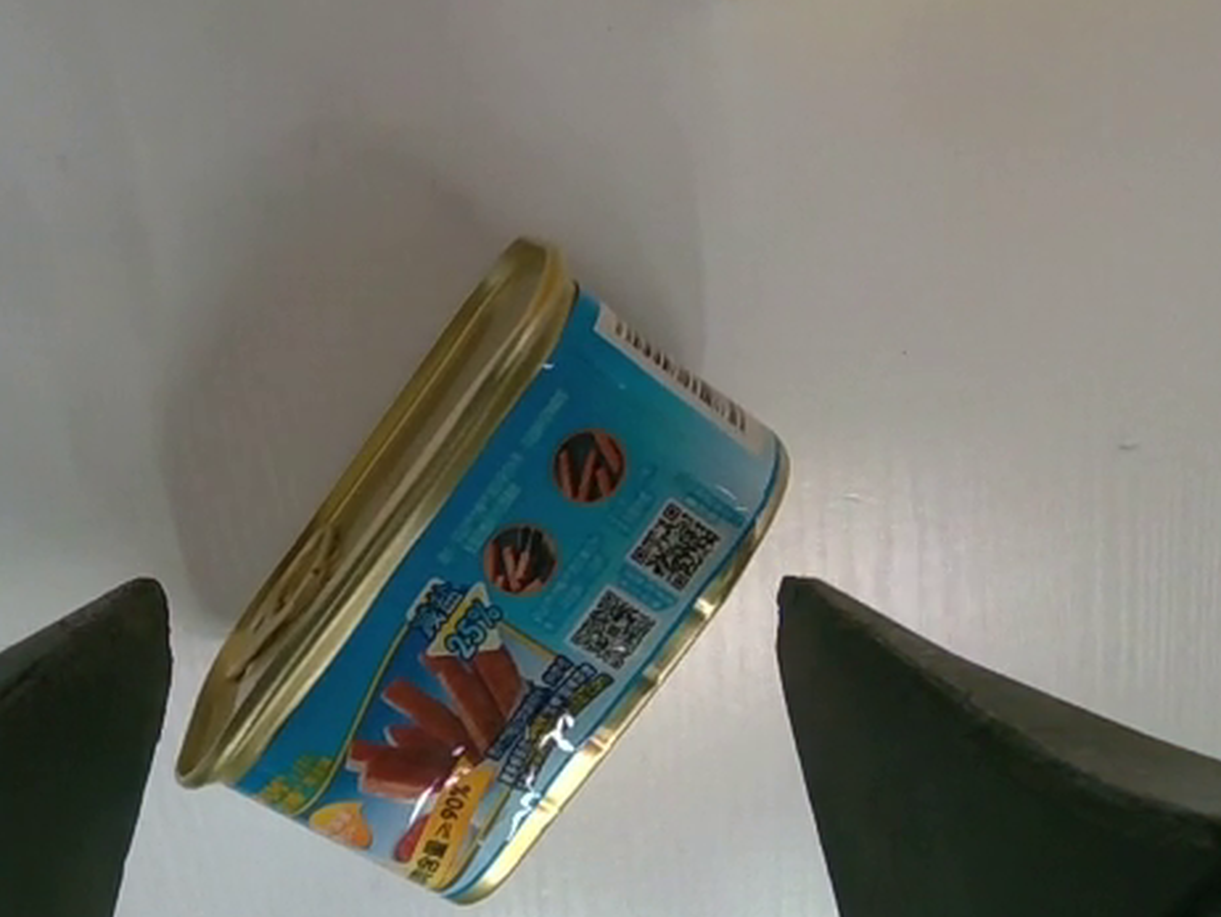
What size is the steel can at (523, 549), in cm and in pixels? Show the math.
Physical span ~ 8.9 cm
Edges: (322, 834), (663, 354)
Apparent span = sqrt((663 - 322)**2 + (834 - 354)**2) = 589 px
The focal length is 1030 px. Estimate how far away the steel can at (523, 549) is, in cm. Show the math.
Distance = focal length * physical span / apparent span = 1030 * 8.9 / 589 = 15.6 cm
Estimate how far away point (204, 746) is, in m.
0.153
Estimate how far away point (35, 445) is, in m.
0.189
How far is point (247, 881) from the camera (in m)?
0.214
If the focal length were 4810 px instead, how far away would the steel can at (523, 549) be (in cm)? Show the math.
Distance = focal length * physical span / apparent span = 4810 * 8.9 / 589 = 72.7 cm
